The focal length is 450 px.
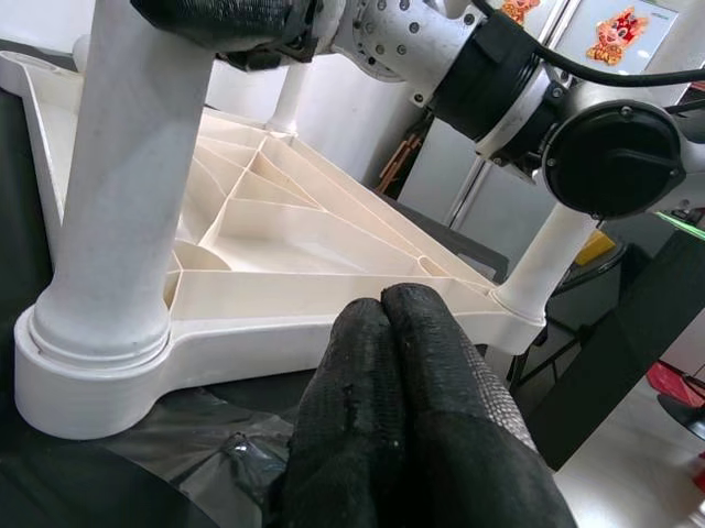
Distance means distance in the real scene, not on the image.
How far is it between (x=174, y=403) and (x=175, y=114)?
13.4 centimetres

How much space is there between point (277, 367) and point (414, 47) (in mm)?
184

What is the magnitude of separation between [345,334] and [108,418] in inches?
5.93

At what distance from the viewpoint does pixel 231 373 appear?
227mm

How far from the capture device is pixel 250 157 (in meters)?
0.478

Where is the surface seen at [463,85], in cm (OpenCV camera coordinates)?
(5.7, -9.6, 23.5)

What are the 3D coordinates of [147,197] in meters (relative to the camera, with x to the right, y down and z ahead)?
(-0.072, -0.024, 0.155)

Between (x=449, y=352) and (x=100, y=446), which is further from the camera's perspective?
(x=100, y=446)

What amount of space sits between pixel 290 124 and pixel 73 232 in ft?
1.659

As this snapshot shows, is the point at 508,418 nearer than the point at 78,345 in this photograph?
Yes

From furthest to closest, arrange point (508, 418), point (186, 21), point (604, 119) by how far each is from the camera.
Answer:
point (604, 119)
point (186, 21)
point (508, 418)

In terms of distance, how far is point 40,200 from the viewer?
12.26 inches

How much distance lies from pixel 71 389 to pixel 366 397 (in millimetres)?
154

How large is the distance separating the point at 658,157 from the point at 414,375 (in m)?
0.215

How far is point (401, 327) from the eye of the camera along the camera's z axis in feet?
0.255

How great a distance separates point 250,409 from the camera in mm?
223

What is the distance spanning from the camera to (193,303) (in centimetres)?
23.0

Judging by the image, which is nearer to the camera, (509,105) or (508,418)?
(508,418)

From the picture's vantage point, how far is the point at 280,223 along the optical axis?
1.228ft

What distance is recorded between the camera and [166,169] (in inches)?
6.08

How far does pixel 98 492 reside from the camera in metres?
0.166

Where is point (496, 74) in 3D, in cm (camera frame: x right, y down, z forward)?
(7.3, -10.0, 22.9)

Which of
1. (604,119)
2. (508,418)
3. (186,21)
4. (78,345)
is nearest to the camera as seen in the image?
(508,418)
